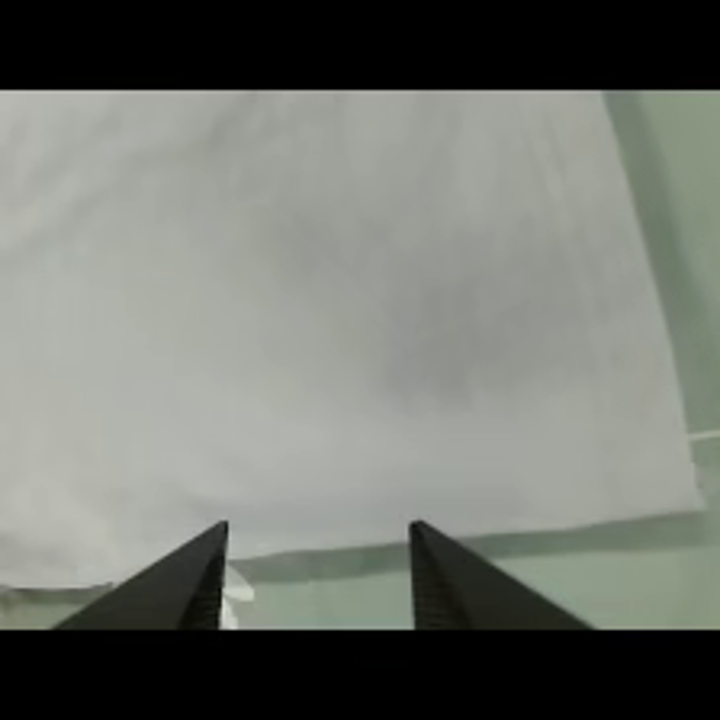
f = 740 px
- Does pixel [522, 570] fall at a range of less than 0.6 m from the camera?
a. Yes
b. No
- a. Yes
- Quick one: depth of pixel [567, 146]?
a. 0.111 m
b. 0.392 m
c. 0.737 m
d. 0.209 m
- d. 0.209 m
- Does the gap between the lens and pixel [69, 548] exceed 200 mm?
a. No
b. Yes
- b. Yes
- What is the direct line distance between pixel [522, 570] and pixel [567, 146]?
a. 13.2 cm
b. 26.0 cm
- a. 13.2 cm
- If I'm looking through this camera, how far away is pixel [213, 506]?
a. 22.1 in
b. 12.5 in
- b. 12.5 in
